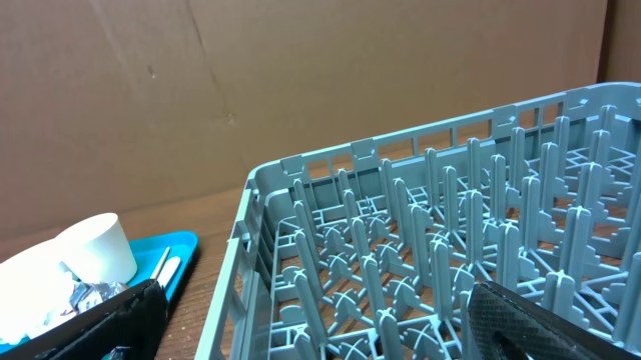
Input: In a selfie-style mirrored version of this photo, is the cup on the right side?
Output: Yes
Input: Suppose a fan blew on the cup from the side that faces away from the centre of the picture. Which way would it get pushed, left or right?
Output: Right
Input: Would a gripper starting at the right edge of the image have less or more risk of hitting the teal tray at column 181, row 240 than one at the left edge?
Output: Less
